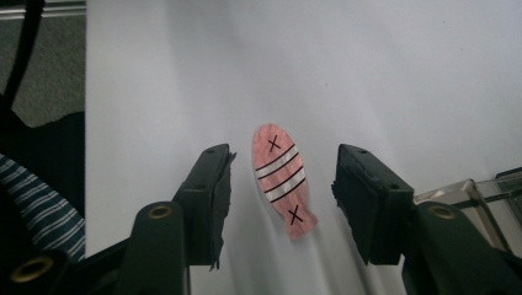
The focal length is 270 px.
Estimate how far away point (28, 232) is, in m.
0.167
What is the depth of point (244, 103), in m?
0.145
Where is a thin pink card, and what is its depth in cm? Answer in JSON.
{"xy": [277, 160], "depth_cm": 12.8}
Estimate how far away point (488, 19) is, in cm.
20.2
